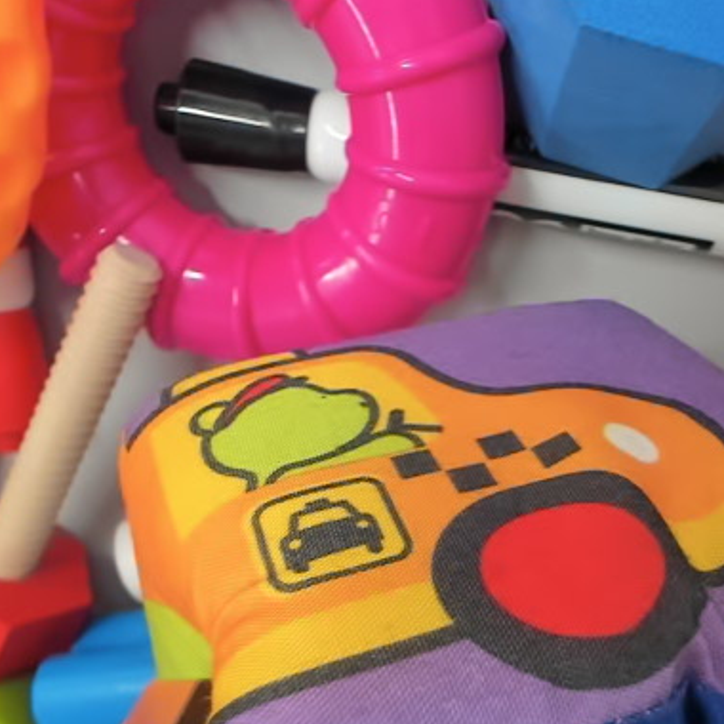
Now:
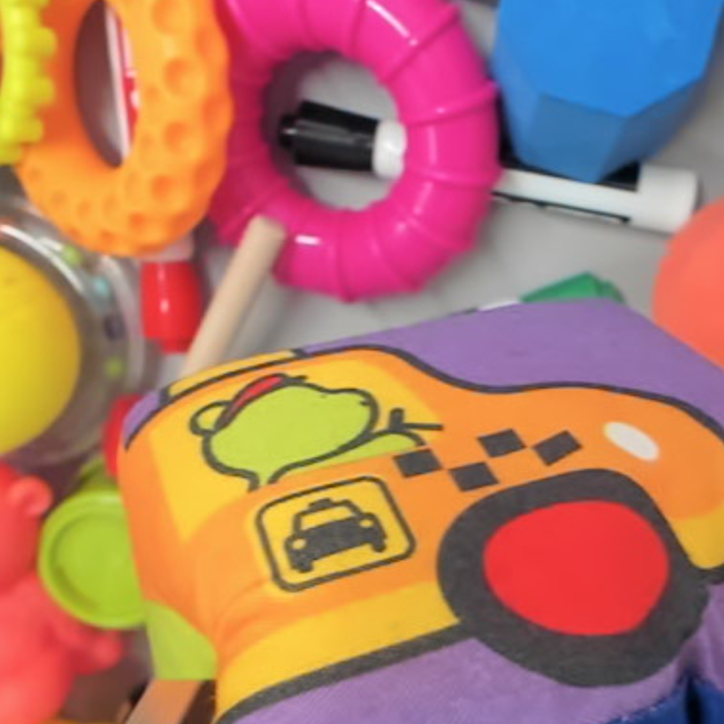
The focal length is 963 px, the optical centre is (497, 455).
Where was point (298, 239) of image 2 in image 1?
[185, 278]
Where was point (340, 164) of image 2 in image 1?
[258, 161]
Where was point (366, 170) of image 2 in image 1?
[299, 170]
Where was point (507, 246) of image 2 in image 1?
[518, 286]
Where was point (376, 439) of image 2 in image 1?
moved
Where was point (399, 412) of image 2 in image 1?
moved
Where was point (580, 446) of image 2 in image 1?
moved
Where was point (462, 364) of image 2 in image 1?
moved
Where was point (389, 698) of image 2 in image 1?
moved
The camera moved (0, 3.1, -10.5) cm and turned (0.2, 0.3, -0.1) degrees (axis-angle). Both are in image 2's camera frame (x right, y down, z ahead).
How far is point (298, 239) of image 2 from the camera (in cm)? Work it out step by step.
In image 1: (185, 278)
Lens distortion: small
Without the rotation = (185, 278) rotated by (-0.2, -0.3, 0.1) degrees = (180, 281)
Disparity in x = 180 - 298 = -118 px
Pixels from centre = 180 - 497 = -317 px
Depth = (focal length × move right - pixels from centre × move ahead) / disparity = (963 × 0 - (-317) × (-10.5)) / (-118) = (0 - 3328.5) / (-118) = -3328.5 / (-118) = 28.2 cm
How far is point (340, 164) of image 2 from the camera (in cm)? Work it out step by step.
In image 1: (258, 161)
Lens distortion: small
Without the rotation = (258, 161) rotated by (-0.2, -0.3, 0.1) degrees = (253, 164)
Disparity in x = 253 - 340 = -87 px
Pixels from centre = 253 - 497 = -244 px
Depth = (focal length × move right - pixels from centre × move ahead) / disparity = (963 × 0 - (-244) × (-10.5)) / (-87) = (0 - 2562) / (-87) = -2562 / (-87) = 29.4 cm
